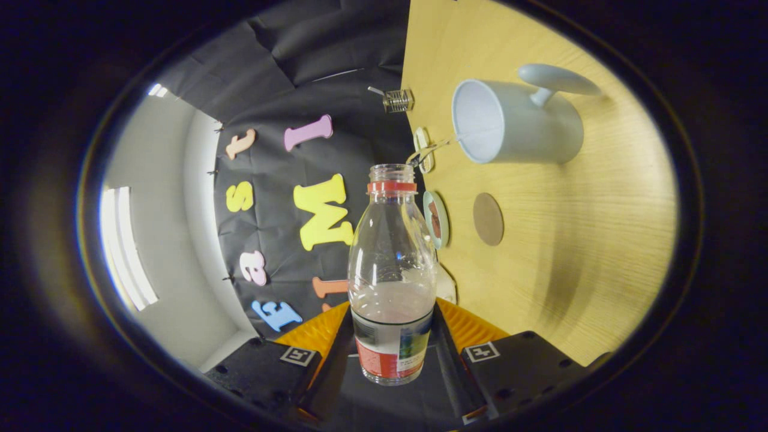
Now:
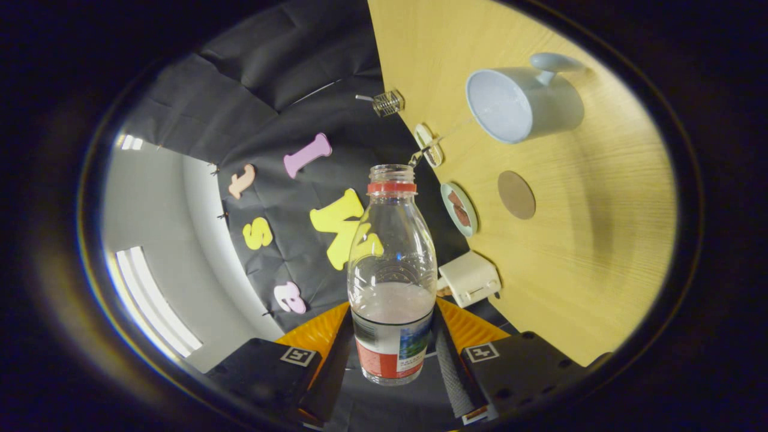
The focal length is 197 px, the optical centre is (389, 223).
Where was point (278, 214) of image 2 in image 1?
[264, 182]
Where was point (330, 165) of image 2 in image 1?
[326, 147]
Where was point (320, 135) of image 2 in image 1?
[326, 117]
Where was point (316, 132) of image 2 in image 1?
[323, 113]
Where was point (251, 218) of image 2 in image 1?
[238, 180]
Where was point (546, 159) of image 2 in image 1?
[526, 191]
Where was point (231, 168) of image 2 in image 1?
[235, 130]
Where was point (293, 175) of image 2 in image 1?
[289, 148]
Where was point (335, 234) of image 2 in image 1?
[312, 214]
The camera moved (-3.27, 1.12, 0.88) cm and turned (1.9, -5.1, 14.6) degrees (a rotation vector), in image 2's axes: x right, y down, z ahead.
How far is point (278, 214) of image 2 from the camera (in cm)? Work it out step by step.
In image 1: (264, 182)
Lens distortion: too large to triangulate
Estimated depth ≈ 97.9 cm
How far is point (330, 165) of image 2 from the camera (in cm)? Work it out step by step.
In image 1: (326, 147)
Lens distortion: too large to triangulate
Estimated depth ≈ 87.4 cm
